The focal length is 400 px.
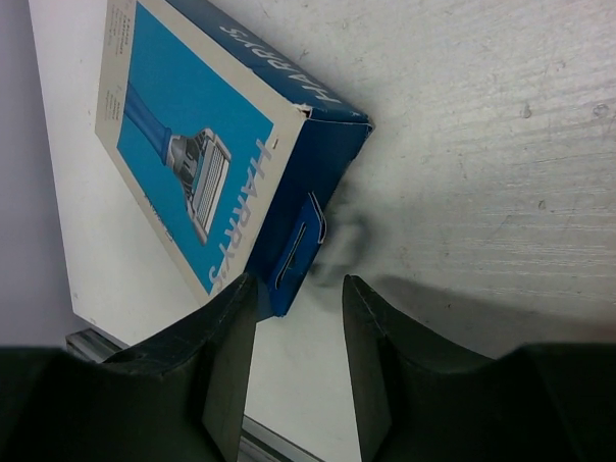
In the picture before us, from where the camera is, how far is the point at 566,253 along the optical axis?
0.110 m

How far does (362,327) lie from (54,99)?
0.527 m

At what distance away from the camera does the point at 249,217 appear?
0.523ft

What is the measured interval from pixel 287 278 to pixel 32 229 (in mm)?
540

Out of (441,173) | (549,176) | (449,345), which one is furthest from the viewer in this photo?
(441,173)

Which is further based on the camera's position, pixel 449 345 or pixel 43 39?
pixel 43 39

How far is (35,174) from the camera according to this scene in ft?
1.806

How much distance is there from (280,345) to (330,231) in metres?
0.074

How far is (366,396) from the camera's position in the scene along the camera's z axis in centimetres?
9.1

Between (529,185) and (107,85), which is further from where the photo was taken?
(107,85)

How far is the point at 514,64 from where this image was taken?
0.369 ft

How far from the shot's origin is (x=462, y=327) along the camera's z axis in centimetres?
13.5

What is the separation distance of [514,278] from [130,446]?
0.362ft

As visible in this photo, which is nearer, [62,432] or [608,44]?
[62,432]

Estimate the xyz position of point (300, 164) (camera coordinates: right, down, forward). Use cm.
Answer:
(-0.3, -2.3, 14.2)

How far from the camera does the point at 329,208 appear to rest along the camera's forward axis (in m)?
0.171

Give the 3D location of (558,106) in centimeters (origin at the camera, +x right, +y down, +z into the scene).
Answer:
(6.6, -3.3, 10.6)

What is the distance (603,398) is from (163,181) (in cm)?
21.0

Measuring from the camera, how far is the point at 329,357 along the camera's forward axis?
18.4 cm

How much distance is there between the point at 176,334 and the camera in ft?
0.291

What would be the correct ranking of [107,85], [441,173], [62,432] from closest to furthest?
[62,432] < [441,173] < [107,85]

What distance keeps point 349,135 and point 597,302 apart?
0.296ft

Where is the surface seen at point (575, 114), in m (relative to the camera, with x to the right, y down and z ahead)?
(0.069, -0.030, 0.104)
